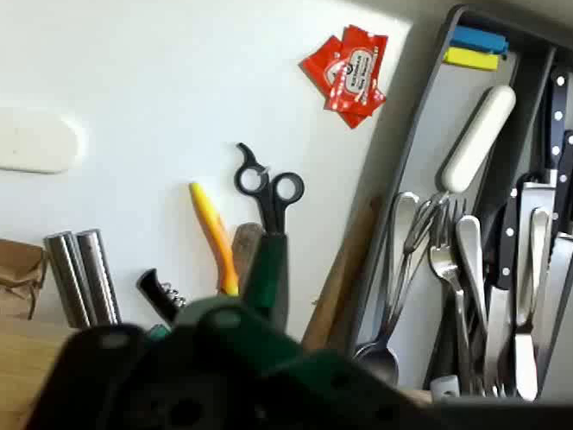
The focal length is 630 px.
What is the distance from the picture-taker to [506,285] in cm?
60.2

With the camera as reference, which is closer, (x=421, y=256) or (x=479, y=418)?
(x=479, y=418)

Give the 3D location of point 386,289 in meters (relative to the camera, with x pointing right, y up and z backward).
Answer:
(0.094, -0.070, -0.595)

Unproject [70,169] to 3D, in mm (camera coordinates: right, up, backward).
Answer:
(-181, 39, -546)

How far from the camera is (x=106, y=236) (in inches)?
22.02

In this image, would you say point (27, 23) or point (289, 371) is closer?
point (289, 371)

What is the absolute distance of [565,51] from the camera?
56.7 centimetres

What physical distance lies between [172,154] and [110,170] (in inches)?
2.10

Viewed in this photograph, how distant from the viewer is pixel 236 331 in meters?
0.114

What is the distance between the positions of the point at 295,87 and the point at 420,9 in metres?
0.138

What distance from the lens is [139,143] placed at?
1.809 feet

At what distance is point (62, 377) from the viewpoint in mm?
103

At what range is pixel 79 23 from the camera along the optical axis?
0.529 metres

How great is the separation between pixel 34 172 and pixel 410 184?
12.97 inches

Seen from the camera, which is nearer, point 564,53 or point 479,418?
point 479,418

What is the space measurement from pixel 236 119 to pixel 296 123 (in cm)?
5.4

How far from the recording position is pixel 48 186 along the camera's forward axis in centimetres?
54.5

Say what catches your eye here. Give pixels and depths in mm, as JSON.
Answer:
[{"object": "grey cutlery tray", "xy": [421, 112], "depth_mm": 563}, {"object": "white oval opener", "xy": [10, 140], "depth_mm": 533}]
